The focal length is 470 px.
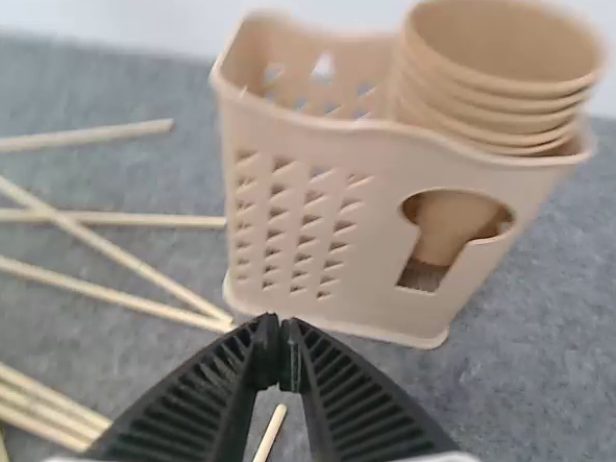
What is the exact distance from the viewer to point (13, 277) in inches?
11.32

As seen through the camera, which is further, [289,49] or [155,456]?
[289,49]

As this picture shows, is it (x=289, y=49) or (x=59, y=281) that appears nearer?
(x=289, y=49)

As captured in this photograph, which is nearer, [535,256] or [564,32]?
[564,32]

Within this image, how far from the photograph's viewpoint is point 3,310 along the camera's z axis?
27.3cm

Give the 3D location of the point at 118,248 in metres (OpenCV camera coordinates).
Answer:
(-0.124, 0.012, 0.311)

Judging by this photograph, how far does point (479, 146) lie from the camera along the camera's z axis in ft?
0.587

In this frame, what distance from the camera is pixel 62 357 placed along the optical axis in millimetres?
260

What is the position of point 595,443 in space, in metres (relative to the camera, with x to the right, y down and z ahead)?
(0.165, 0.122, 0.264)

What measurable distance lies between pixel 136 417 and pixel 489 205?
0.167m

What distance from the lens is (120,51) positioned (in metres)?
0.468

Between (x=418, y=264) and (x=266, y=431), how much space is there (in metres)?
0.119

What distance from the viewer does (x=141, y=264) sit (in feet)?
1.001

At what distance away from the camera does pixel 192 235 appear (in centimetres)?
32.6

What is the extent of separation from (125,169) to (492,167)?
10.91 inches

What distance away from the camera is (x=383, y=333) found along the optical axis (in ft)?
0.947

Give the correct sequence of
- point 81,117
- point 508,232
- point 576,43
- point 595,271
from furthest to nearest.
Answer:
point 81,117
point 595,271
point 508,232
point 576,43

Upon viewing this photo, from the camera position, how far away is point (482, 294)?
322 mm

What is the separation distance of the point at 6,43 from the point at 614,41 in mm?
579

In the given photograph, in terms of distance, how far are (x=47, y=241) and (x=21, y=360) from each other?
8.3 centimetres

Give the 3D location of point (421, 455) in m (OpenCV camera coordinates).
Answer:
(0.019, 0.037, 0.078)

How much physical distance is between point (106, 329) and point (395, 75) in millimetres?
209

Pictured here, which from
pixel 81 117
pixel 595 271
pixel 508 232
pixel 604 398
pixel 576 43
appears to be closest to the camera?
pixel 576 43
